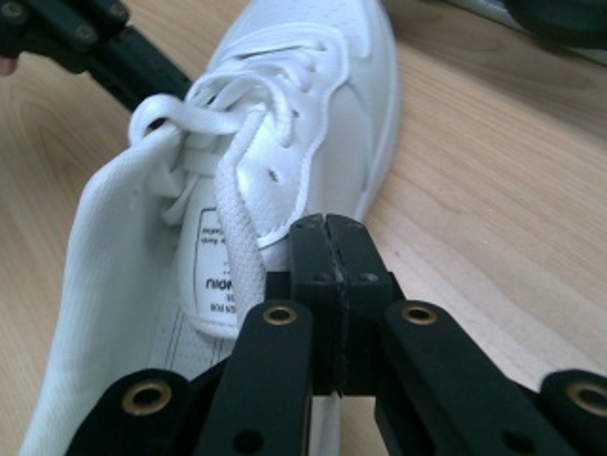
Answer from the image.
In this picture, how far from the camera is the spot at pixel <410, 114>? No need to be exact. Spell it out. -> twenty-two centimetres
Compute the depth of the spot at pixel <91, 46> in camera coordinates. No need to be exact. Spell it out. -> fifteen centimetres
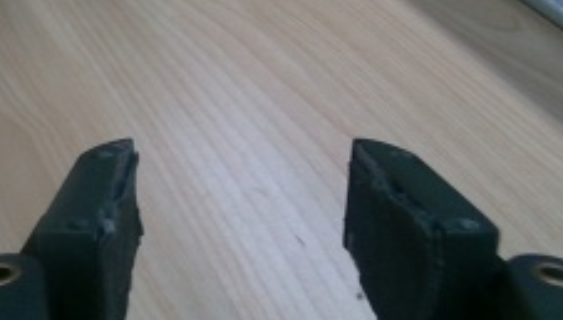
In this picture, how far from the camera is the spot at pixel <296, 214>? No need to be exact. Spell it out. -> twenty-one centimetres
Compute the depth of the spot at pixel <499, 276> in camera coordinates. No need to be exact. Spell it out. -> eight centimetres
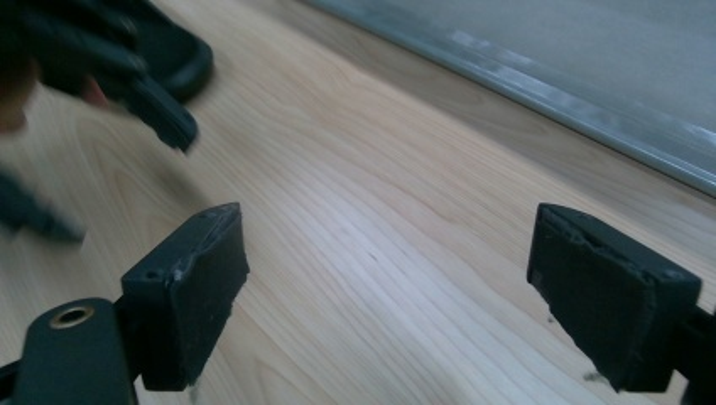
In this picture, how far from the camera is the spot at pixel <304, 206>? No need to be exact. Spell it out. -> twenty-three centimetres
Compute the depth of the spot at pixel <49, 98> in camera coordinates. No need to be exact. Spell it out. -> thirty-four centimetres
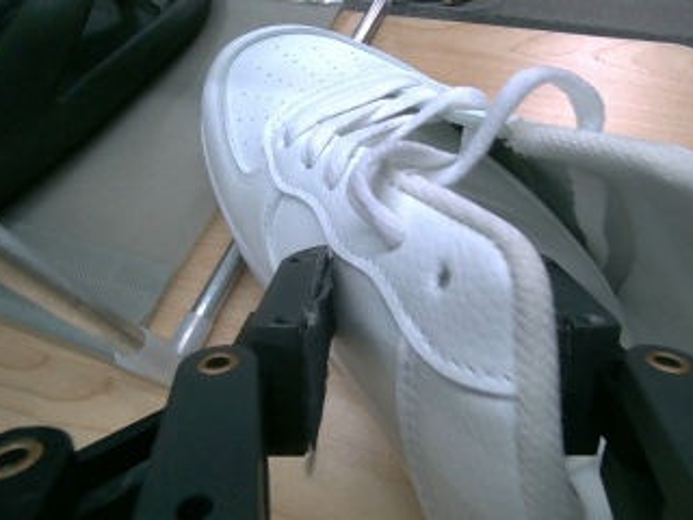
In this picture, how far from the camera is the spot at pixel <5, 271>? No need to be exact. Spell it out. -> eleven centimetres
Compute the depth of the spot at pixel <416, 282> in camera coordinates. No need to be exact. Spell it out. -> eight centimetres
